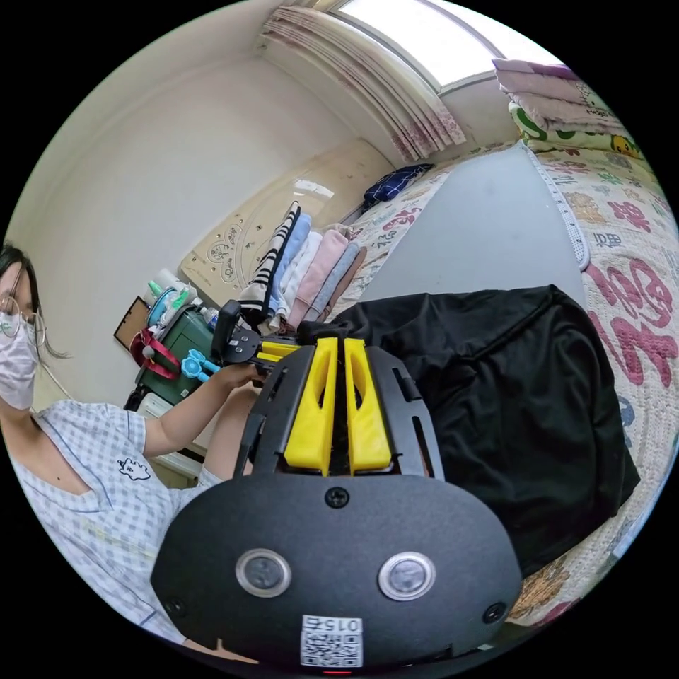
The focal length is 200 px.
Work out whether the spot at pixel (313, 431) or the spot at pixel (378, 187) is the more distant one.
[a] the spot at pixel (378, 187)
[b] the spot at pixel (313, 431)
Answer: a
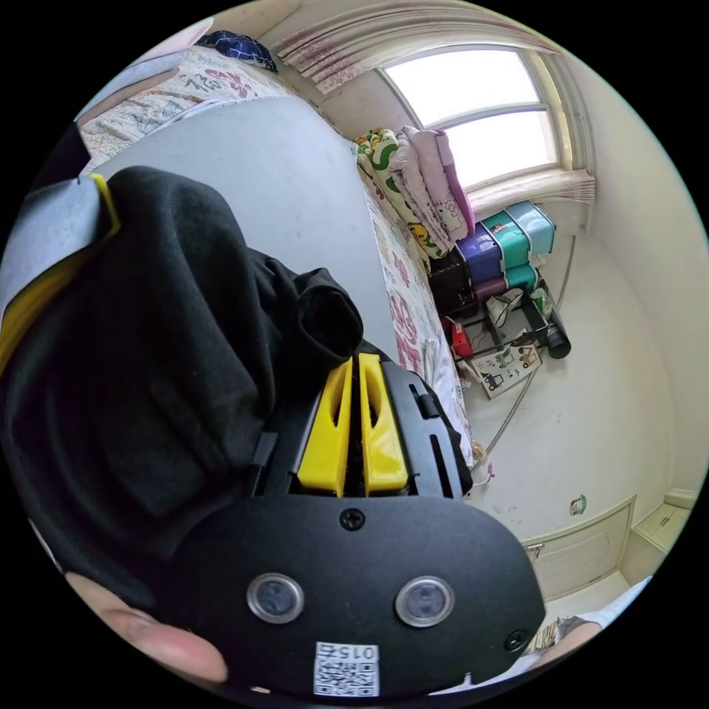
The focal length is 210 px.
Work out whether the spot at pixel (416, 308) or the spot at pixel (490, 395) is the more distant one.
[a] the spot at pixel (490, 395)
[b] the spot at pixel (416, 308)
Answer: a
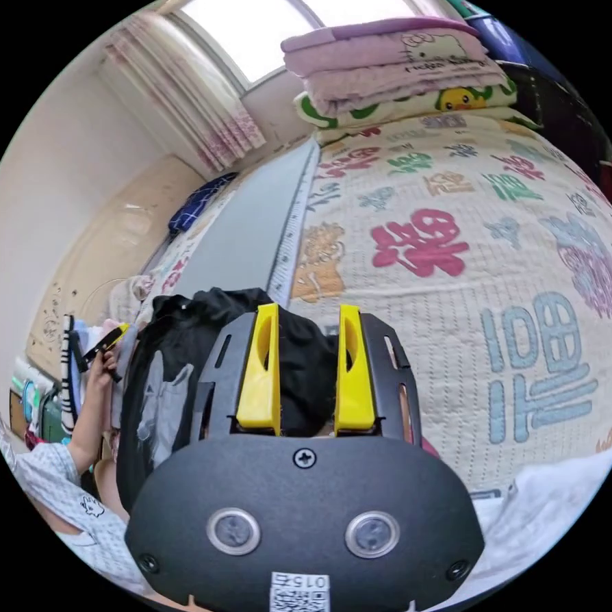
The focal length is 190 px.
Work out whether the spot at pixel (330, 300) or the spot at pixel (337, 228) is the more distant one.
[a] the spot at pixel (330, 300)
[b] the spot at pixel (337, 228)
Answer: b
